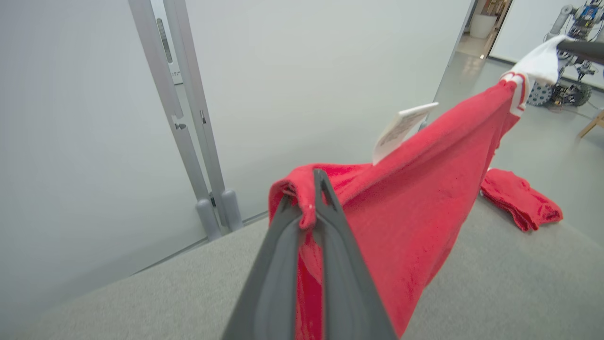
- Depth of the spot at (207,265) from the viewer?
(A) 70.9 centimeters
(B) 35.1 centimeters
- B
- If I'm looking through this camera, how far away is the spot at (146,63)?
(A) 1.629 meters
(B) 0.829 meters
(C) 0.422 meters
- C
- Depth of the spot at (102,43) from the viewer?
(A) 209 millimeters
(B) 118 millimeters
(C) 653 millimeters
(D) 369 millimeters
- D
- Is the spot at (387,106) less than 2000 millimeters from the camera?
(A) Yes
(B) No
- A
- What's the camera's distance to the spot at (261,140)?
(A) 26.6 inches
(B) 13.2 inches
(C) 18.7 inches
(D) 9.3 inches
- A
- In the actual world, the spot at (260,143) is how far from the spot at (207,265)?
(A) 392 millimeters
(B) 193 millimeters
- A
